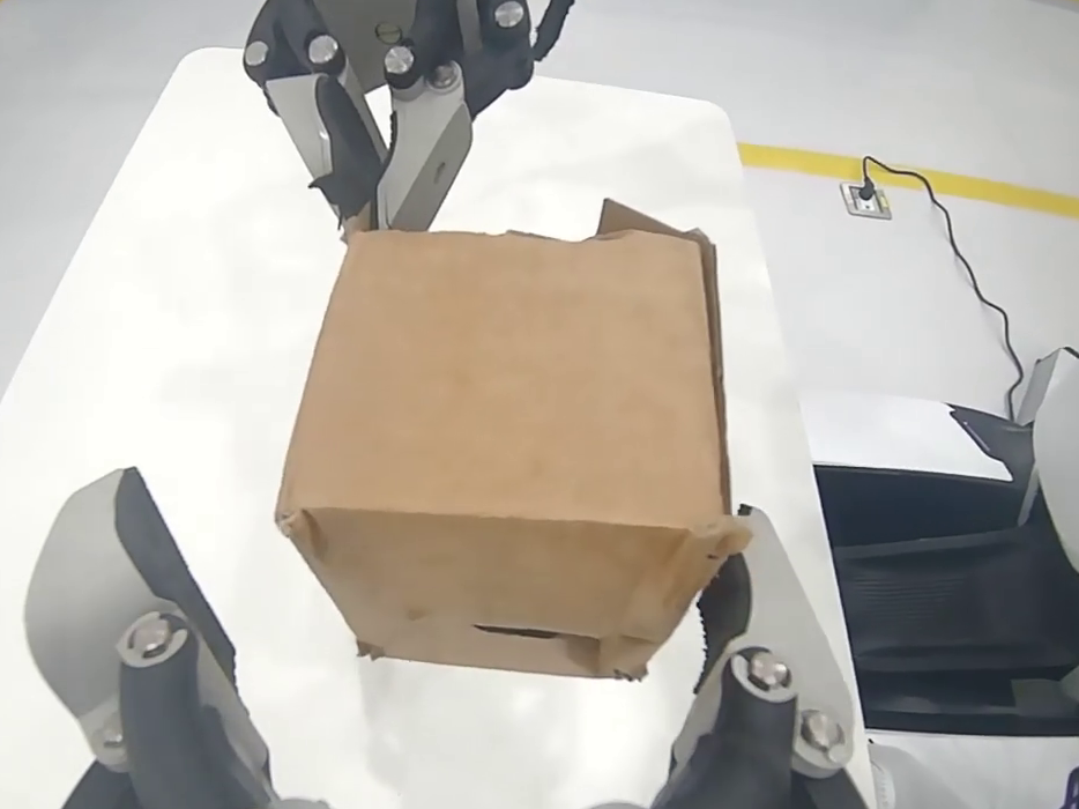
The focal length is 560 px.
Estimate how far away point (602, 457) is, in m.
0.095
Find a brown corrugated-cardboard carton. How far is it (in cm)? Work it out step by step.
Pixel: (505, 483)
Edges: (283, 478), (724, 428)
Size in pixels = sqrt((724 - 283)^2 + (478 - 428)^2) = 444 px
Physical size: about 7.8 cm
Depth = focal length * physical size / size in pixels = 560 * 7.8 / 444 = 9.8 cm
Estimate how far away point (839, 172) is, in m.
1.469
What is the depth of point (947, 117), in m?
1.594
